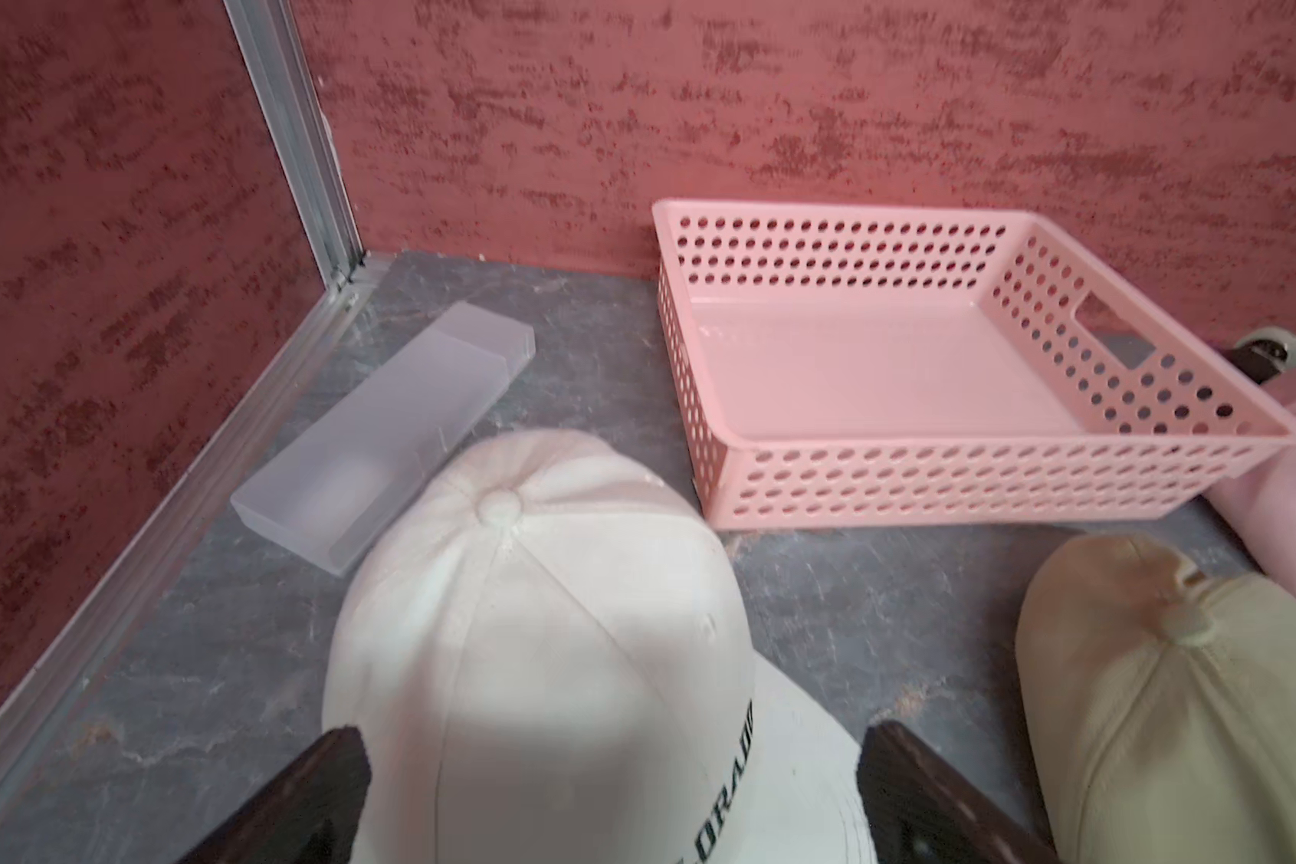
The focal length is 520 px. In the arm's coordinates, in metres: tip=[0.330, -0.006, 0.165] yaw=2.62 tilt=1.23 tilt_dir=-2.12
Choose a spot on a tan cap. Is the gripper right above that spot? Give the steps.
Tan cap: at (1188, 681)
Where the gripper would land: (597, 818)
Offset right in the image ≈ 0.210 m
Offset up in the image ≈ 0.041 m
Image right, in the arm's axes = (cos(yaw), sin(yaw)) = (cos(2.62), sin(2.62)) = (-0.867, 0.498)
Image up, in the arm's axes = (-sin(yaw), cos(yaw)) = (-0.498, -0.867)
Move = offset right · image right + offset up · image up = 0.210 · (-0.867, 0.498) + 0.041 · (-0.498, -0.867) = (-0.202, 0.069) m
Target = tip + move = (0.330, -0.006) + (-0.202, 0.069) = (0.128, 0.063) m
Length of the move = √((-0.202)² + 0.069²) = 0.213 m
Lined up (within 0.02 m)? 0.213 ≥ 0.02, so no
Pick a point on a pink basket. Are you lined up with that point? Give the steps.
Pink basket: at (902, 385)
Where the gripper would land: (597, 818)
Offset right in the image ≈ 0.243 m
Offset up in the image ≈ 0.291 m
Image right, in the arm's axes = (cos(yaw), sin(yaw)) = (cos(2.62), sin(2.62)) = (-0.867, 0.498)
Image up, in the arm's axes = (-sin(yaw), cos(yaw)) = (-0.498, -0.867)
Move = offset right · image right + offset up · image up = 0.243 · (-0.867, 0.498) + 0.291 · (-0.498, -0.867) = (-0.356, -0.131) m
Target = tip + move = (0.330, -0.006) + (-0.356, -0.131) = (-0.026, -0.137) m
Length of the move = √((-0.356)² + (-0.131)²) = 0.379 m
Lined up (within 0.02 m)? 0.379 ≥ 0.02, so no
